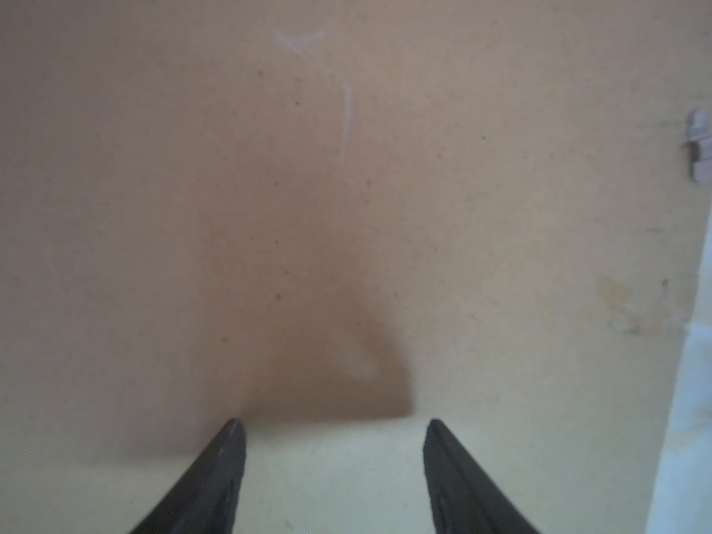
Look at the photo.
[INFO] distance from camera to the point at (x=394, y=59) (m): 0.087
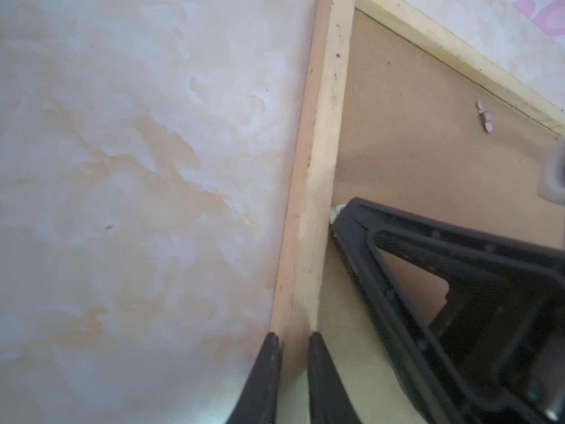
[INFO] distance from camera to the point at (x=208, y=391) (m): 0.101
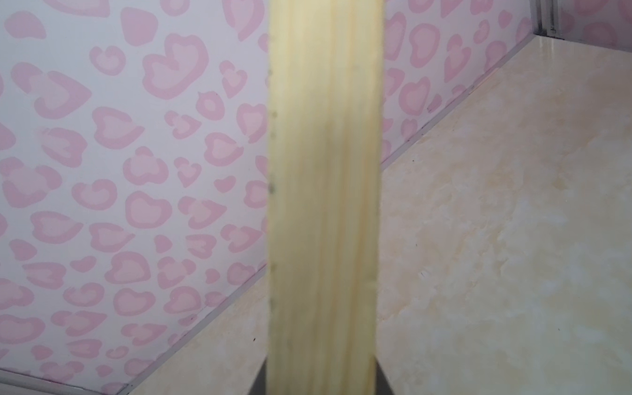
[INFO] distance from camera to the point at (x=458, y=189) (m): 0.517
